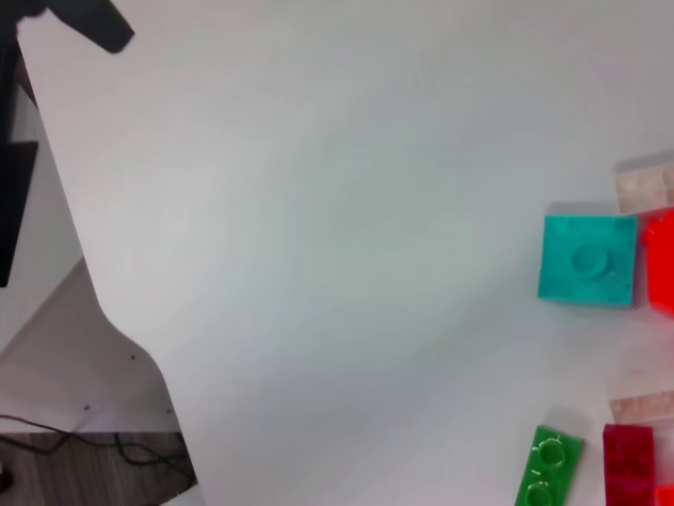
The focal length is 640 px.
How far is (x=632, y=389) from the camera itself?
0.719 feet

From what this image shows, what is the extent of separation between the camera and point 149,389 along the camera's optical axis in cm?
89.7

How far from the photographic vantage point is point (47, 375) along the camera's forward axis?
29.68 inches

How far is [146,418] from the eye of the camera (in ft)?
3.14

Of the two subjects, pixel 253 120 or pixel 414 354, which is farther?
pixel 253 120

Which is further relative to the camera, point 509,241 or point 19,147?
point 19,147

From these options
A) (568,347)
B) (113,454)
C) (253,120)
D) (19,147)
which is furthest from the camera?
(113,454)

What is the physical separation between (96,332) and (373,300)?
549mm

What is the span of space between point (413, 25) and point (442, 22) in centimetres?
1.4

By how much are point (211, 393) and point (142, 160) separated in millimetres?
141

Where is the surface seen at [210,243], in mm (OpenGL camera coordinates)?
(-64, 5, -330)

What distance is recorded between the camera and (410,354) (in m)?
0.27

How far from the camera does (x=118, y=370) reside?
824 millimetres

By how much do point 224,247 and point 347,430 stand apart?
0.11 metres

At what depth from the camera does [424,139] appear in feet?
0.94

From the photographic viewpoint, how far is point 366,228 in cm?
28.9

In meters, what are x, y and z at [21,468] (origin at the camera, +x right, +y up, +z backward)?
(-0.724, -0.494, -1.501)

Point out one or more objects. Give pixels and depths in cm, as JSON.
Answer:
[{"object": "teal block", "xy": [589, 262], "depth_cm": 23.4}]
